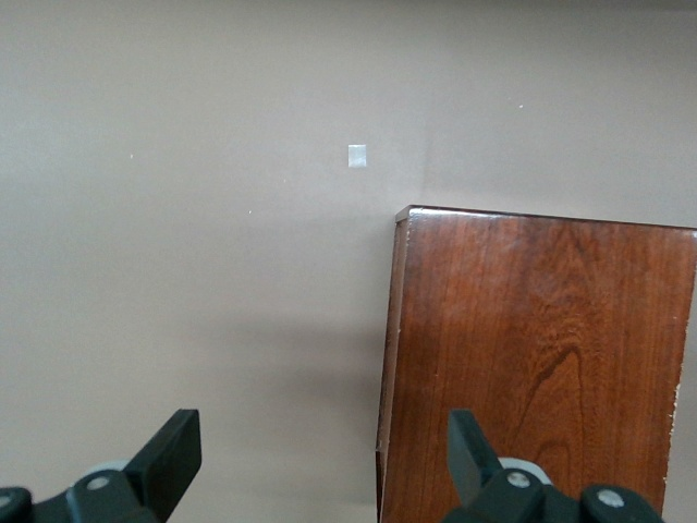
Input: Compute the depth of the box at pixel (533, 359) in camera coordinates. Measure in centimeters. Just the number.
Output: 38
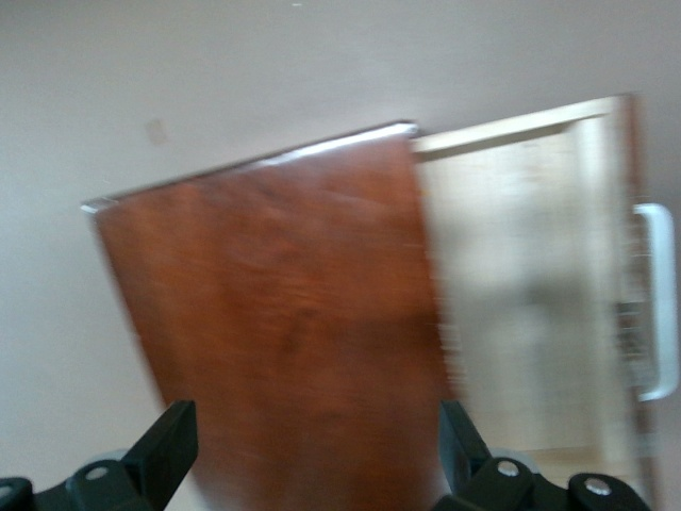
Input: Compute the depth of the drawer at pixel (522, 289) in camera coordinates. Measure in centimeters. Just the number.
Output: 36
